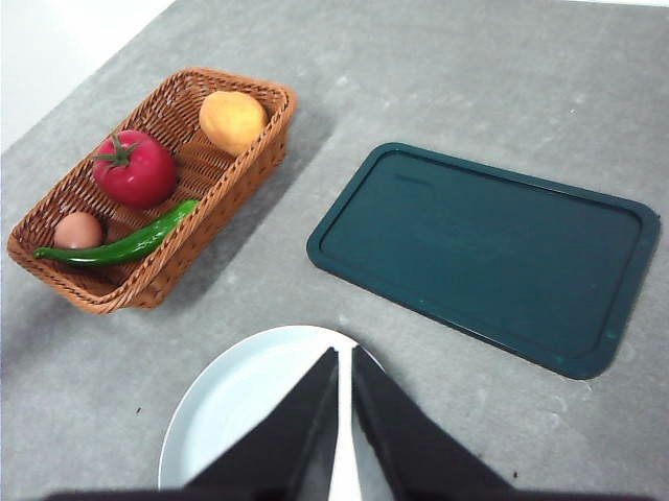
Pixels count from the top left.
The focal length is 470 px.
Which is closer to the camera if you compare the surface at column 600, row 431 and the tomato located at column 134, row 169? Going with the surface at column 600, row 431.
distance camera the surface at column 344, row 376 It's 36.5 cm away.
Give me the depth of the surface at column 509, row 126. The surface at column 509, row 126 sits about 47.6 cm away.
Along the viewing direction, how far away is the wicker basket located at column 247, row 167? The camera is 45.4 cm from the wicker basket located at column 247, row 167.
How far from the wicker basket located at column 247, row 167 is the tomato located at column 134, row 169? ~12.8 cm
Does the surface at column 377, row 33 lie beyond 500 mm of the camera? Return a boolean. true
